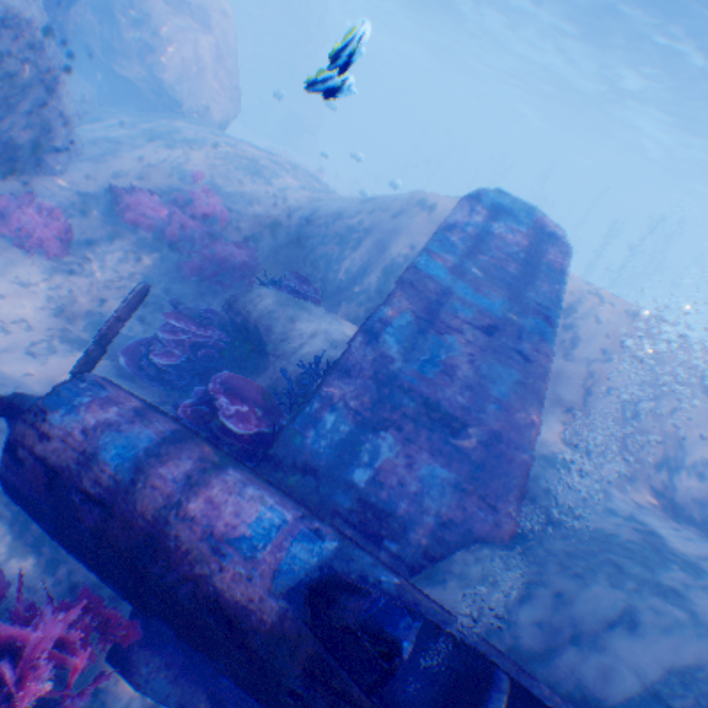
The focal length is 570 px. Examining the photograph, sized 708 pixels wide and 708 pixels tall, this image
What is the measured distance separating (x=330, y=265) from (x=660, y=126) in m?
37.8

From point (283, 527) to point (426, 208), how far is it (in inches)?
341

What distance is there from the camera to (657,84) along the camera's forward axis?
31.0 metres

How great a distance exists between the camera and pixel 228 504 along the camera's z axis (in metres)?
4.48

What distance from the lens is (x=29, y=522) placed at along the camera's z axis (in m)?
5.40

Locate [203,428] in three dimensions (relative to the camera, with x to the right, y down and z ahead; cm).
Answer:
(-176, 85, 650)

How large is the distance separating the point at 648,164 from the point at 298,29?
3471 cm

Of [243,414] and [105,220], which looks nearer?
[243,414]

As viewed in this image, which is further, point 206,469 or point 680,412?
point 680,412

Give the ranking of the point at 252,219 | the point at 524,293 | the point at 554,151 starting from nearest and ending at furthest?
the point at 524,293
the point at 252,219
the point at 554,151

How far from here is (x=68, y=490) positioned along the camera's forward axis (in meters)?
4.59

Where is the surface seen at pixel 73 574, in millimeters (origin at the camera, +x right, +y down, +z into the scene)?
(-2617, 2033, 5208)

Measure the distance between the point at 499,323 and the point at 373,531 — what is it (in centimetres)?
320

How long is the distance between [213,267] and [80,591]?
723 centimetres

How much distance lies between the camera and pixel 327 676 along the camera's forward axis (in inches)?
157

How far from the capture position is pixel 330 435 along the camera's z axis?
20.5 ft

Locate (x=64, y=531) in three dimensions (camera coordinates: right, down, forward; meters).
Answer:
(-2.44, 1.48, 4.69)

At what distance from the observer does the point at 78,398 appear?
16.3ft

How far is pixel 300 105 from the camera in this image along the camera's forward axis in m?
45.1

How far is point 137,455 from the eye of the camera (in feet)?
15.2

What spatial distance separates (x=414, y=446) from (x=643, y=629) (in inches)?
101

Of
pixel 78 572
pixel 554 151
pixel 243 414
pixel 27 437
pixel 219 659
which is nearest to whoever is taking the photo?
pixel 219 659

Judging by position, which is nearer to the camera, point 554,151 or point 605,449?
point 605,449
